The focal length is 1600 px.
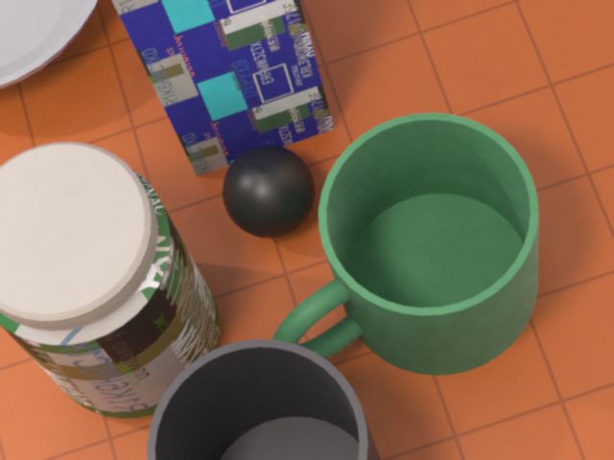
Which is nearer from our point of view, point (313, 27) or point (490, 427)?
point (490, 427)

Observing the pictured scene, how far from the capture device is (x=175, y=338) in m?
0.618

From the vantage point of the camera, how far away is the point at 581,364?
65.6 cm

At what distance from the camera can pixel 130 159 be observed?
718 mm

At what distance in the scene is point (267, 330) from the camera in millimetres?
679

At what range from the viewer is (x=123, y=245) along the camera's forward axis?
1.851 ft

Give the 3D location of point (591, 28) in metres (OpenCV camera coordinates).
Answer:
(0.127, -0.090, 0.713)

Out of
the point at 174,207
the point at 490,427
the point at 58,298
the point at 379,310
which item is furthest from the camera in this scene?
the point at 174,207

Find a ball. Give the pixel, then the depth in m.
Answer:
(269, 192), 0.662 m

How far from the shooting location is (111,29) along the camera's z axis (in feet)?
2.445

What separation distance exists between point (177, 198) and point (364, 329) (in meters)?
0.116

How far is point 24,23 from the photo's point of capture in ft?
2.454

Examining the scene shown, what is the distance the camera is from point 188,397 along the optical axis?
0.585 metres

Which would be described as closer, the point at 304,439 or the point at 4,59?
the point at 304,439

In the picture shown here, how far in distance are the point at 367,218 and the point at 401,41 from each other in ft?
0.302

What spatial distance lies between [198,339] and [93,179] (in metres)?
0.098

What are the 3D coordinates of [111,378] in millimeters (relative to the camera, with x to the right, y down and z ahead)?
(-75, 57, 615)

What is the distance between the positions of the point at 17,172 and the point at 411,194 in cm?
18.3
